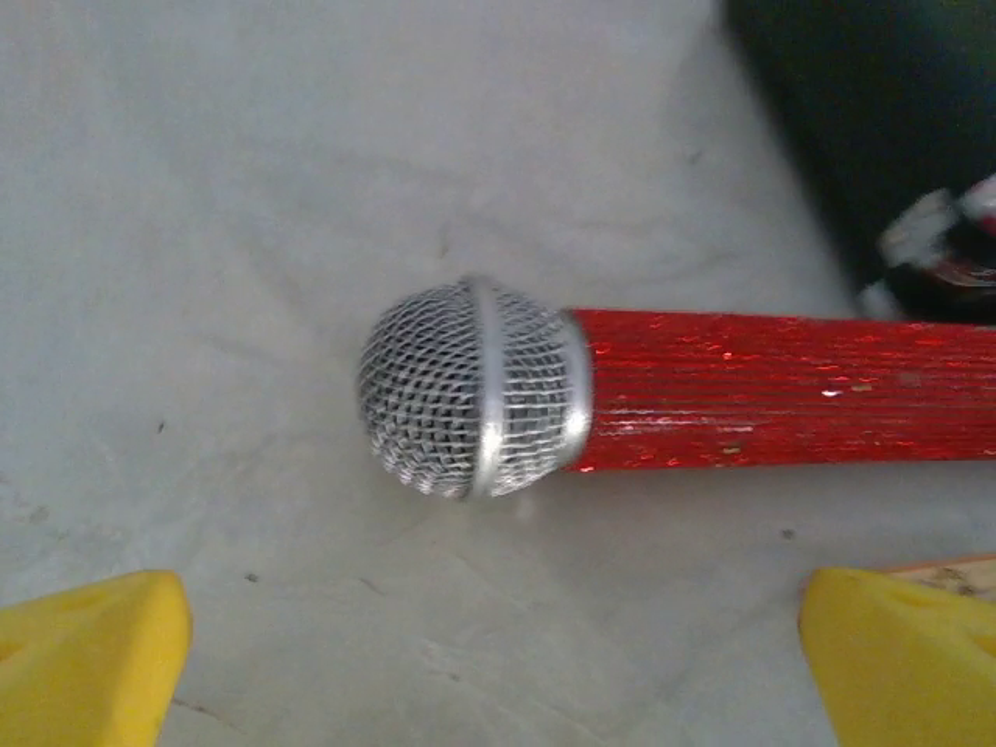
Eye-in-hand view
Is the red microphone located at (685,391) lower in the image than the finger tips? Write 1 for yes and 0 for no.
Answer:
0
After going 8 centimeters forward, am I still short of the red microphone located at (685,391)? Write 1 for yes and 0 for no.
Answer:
0
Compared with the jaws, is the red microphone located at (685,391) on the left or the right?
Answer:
right
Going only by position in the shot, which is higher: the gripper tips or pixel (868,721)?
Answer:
the gripper tips
